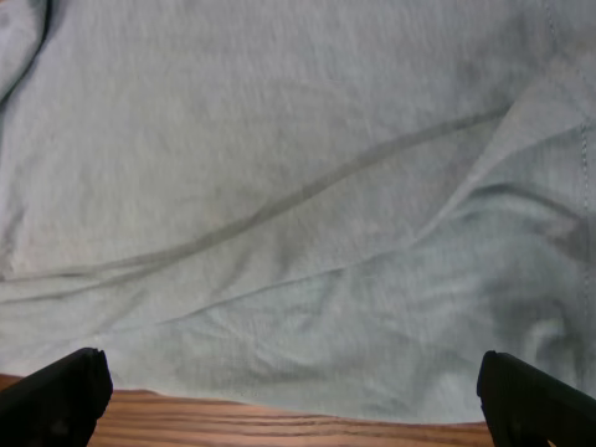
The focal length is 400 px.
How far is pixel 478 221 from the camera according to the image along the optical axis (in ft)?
0.52

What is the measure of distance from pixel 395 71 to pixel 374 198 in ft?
0.17

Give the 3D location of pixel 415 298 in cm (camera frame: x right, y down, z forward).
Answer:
(4.9, 3.2, 17.0)

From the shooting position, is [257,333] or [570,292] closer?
[570,292]

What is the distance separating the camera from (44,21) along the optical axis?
26.1 centimetres

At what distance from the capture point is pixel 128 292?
248 millimetres

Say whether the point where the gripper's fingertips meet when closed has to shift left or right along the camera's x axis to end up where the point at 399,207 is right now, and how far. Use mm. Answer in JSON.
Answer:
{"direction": "right", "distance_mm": 43}

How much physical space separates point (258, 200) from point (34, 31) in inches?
8.09

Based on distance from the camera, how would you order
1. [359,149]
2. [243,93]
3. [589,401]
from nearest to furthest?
[589,401]
[359,149]
[243,93]

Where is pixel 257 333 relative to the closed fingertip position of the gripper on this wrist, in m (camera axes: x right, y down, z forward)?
(-0.020, 0.023, 0.115)

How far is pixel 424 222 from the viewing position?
16.6 centimetres

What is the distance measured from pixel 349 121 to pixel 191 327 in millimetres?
143

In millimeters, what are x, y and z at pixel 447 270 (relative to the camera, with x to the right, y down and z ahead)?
(60, 19, 163)

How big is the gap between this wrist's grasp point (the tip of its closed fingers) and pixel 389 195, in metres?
0.10

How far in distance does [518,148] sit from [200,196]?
154mm

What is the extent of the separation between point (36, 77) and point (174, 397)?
9.19 inches

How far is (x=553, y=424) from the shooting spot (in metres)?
0.07

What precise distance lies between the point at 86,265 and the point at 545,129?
27.0 centimetres

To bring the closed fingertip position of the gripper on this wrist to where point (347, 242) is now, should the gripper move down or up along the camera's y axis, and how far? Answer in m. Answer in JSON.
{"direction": "up", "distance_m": 0.026}

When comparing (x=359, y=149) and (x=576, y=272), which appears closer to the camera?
(x=576, y=272)

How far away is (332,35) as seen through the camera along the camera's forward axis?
176 millimetres

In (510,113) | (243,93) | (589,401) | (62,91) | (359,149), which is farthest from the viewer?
(62,91)

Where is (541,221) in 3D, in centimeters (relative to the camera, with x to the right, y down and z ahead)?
(8.9, -0.1, 14.7)

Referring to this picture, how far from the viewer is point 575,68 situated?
11.3 centimetres

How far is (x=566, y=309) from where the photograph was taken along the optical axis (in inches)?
5.33

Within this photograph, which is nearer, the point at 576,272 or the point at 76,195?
the point at 576,272

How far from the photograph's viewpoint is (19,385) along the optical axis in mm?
70
